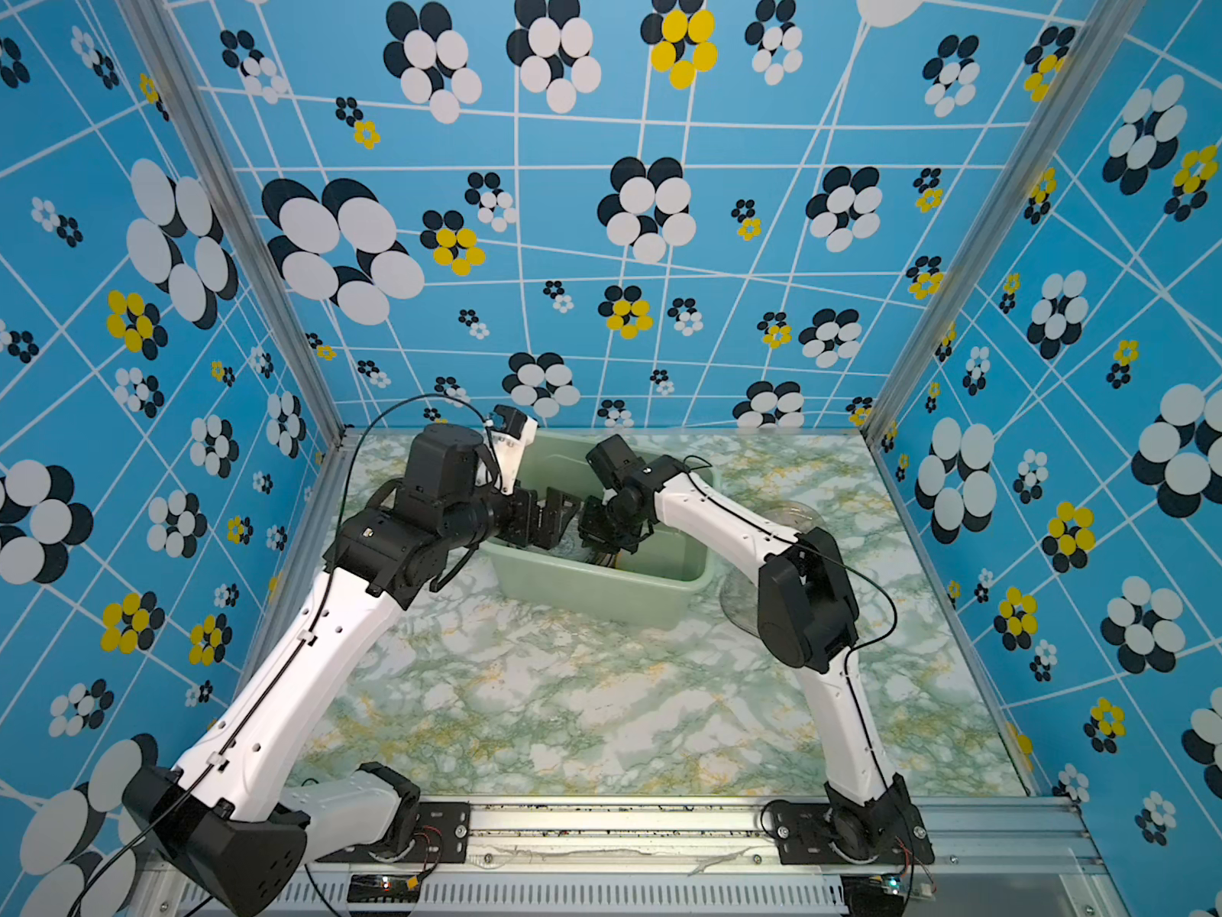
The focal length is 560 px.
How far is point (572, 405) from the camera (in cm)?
122.5
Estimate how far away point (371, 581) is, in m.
0.456
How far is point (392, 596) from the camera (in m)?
0.466
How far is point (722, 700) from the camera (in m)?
0.867
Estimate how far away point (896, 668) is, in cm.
89.7
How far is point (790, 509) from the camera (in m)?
1.077
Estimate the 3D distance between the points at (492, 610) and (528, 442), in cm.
44.2
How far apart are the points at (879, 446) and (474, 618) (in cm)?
95.2
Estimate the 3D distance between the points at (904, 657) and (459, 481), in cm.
80.3
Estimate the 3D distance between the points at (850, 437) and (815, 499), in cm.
21.6
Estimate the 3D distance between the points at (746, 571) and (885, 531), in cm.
59.4
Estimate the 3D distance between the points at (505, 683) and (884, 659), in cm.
60.7
